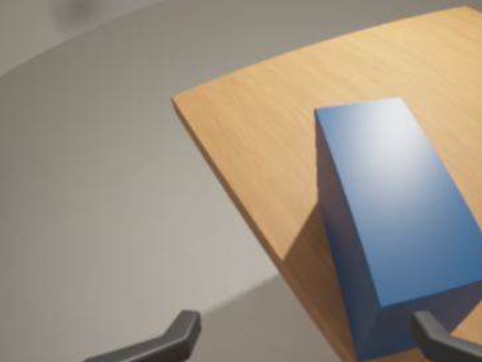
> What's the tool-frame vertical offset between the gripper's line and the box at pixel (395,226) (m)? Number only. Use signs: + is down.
-0.026
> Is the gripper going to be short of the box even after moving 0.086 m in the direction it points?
No.
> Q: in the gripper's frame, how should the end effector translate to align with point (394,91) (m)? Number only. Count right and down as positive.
(0.126, -0.122)
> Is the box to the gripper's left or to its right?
right
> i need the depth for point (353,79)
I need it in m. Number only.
0.430
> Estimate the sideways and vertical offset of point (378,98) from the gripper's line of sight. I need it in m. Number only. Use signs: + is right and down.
(0.103, -0.112)
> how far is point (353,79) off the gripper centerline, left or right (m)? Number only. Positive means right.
0.079
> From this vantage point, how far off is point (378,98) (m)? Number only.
0.397
